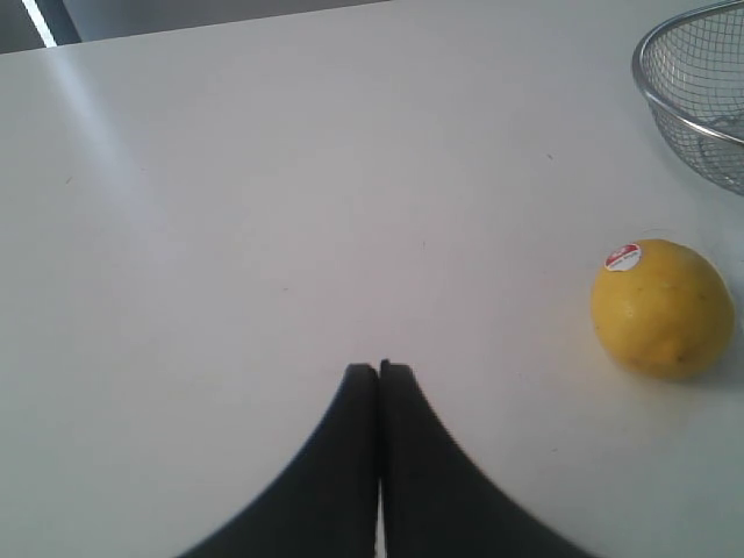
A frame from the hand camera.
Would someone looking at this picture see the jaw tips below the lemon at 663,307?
yes

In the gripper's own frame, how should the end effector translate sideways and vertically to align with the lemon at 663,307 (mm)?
right: 121 / down: 34

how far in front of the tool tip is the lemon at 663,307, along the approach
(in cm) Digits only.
11.7

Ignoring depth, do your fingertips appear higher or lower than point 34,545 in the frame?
higher

